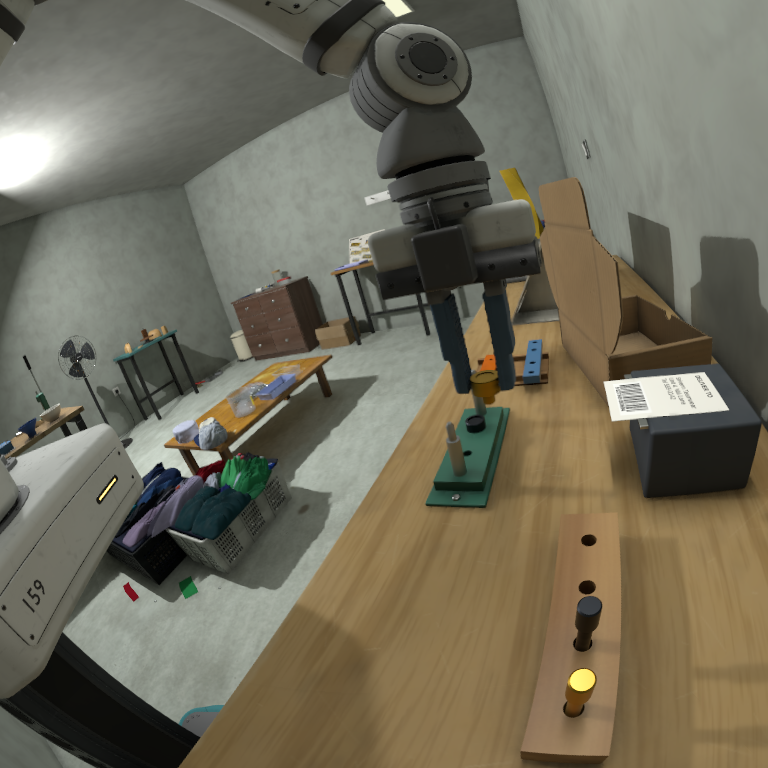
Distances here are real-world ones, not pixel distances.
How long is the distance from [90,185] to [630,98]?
439.2cm

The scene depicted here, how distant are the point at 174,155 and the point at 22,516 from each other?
172.26 inches

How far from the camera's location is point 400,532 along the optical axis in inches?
14.33

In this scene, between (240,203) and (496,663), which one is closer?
(496,663)

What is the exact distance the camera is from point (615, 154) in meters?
0.887

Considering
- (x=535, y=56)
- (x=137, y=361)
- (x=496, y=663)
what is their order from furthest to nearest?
1. (x=137, y=361)
2. (x=535, y=56)
3. (x=496, y=663)

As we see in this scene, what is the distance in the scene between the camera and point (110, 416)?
352.5 cm

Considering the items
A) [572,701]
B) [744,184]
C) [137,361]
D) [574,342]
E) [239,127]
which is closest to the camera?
[572,701]

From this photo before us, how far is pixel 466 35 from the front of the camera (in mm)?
2318

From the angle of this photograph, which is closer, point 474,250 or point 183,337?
point 474,250

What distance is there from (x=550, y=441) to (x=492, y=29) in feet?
11.670

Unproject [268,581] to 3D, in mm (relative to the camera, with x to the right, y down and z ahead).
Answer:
(-451, 771, 1363)

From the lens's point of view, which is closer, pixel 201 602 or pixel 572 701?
pixel 572 701

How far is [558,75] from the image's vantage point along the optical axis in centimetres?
144.3

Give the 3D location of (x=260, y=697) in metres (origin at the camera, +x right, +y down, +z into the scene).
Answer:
(-0.093, 0.236, 0.221)

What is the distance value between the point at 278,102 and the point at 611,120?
3320mm

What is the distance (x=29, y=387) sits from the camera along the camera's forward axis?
269.9 cm

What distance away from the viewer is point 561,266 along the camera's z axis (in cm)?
53.0

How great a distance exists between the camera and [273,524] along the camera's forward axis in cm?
169.8

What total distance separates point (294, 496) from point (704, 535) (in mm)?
1838

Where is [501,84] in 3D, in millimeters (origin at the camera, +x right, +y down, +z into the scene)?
(1046, -2666, 2692)

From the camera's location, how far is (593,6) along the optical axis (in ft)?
1.624

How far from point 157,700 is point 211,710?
54.1 centimetres
